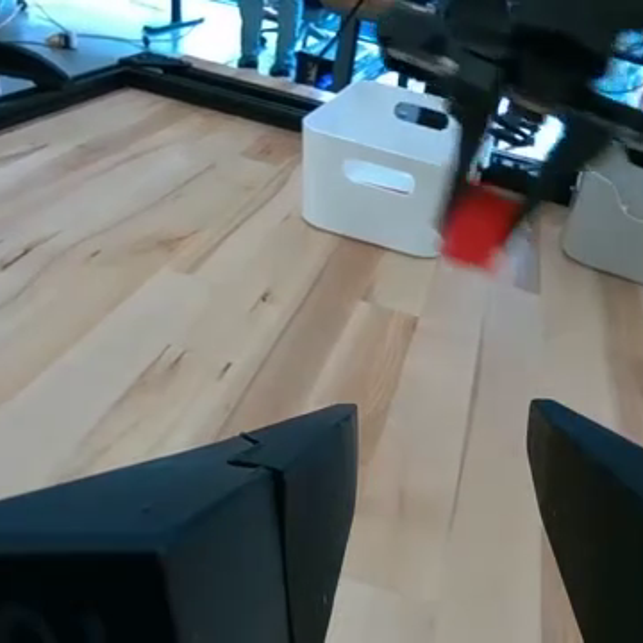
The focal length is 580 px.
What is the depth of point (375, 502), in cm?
28.1
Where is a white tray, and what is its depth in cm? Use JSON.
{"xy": [383, 161], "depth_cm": 43.5}
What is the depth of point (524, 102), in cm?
29.4
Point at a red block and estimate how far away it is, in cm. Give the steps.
Position in the image: (479, 227)
Edge pixels: (451, 212), (506, 242)
Size in the image = sqrt((506 - 451)**2 + (242 - 212)**2) = 63 px
Real size ~ 3.4 cm
Distance from the camera = focal length * real size / size in the image = 580 * 3.4 / 63 = 31.3 cm
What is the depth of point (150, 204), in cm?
46.0
